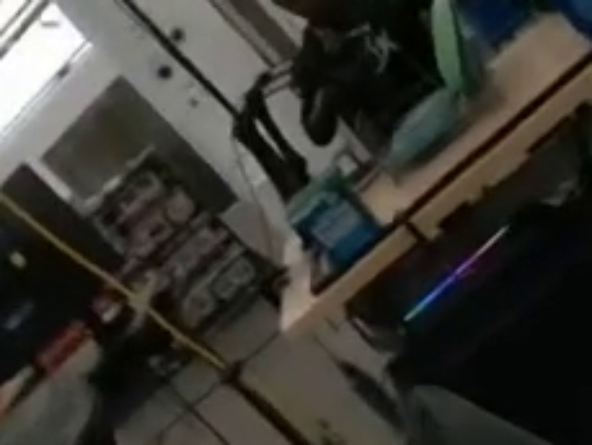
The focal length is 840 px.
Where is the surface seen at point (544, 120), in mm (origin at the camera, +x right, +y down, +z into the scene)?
(476, -196, 1717)

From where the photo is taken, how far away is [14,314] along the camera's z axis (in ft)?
8.276

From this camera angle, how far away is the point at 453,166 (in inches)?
68.49

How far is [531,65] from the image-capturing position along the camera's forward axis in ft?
6.272

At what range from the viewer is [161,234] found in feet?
12.335

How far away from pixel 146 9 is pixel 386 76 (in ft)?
6.568

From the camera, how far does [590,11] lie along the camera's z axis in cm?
179.2

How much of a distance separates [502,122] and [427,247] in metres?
0.290

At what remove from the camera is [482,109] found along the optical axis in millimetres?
1902

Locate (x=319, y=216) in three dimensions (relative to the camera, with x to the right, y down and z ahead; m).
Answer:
(0.042, -0.011, 1.727)

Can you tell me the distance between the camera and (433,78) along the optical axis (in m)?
2.042

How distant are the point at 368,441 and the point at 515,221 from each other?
1.162m

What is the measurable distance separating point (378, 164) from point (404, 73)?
227 millimetres

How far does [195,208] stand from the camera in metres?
3.758

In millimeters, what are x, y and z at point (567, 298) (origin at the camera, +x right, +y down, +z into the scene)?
(459, 133, 1493)

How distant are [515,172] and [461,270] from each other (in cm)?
22.8

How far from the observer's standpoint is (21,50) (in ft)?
12.837
